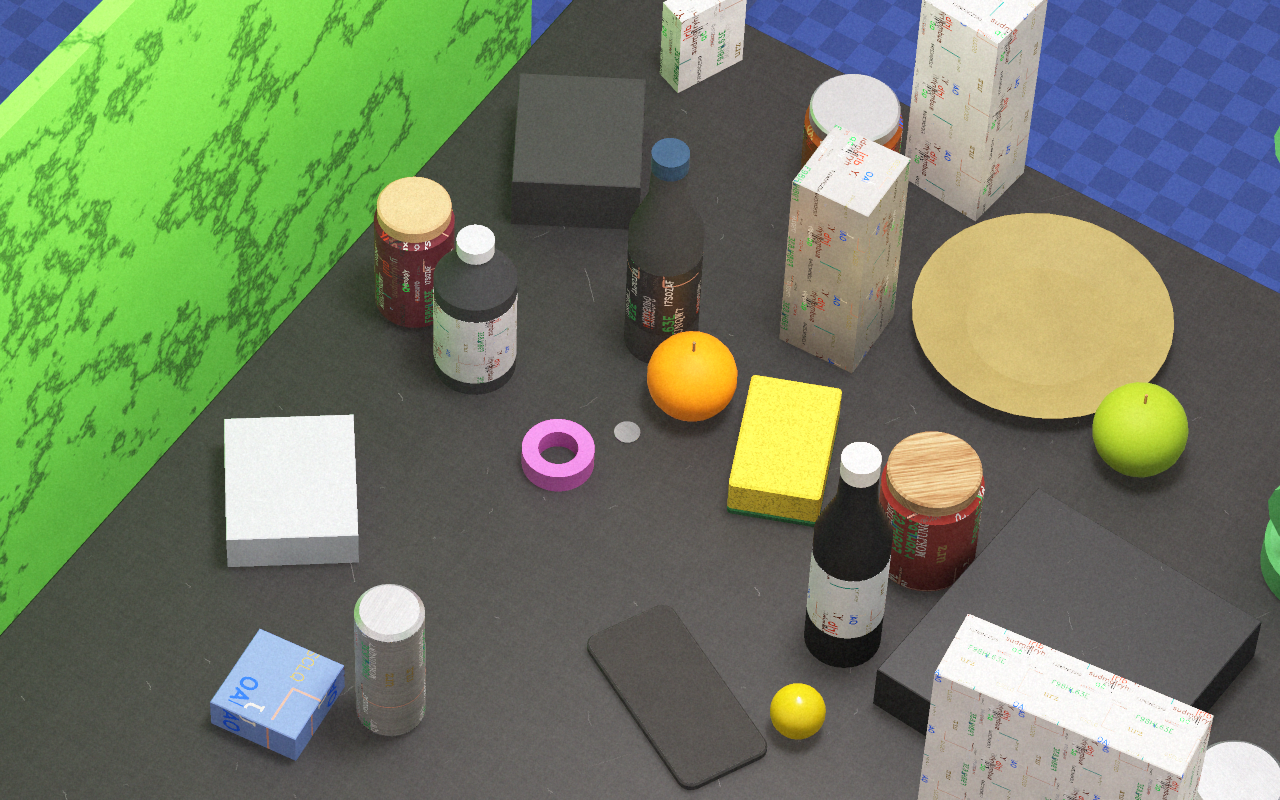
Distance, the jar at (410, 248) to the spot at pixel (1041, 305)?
~0.52 metres
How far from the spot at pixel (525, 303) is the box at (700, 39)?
~0.29 metres
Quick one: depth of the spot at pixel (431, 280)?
~4.11 metres
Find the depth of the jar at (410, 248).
~4.07 metres
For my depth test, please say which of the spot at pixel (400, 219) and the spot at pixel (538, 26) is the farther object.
The spot at pixel (538, 26)
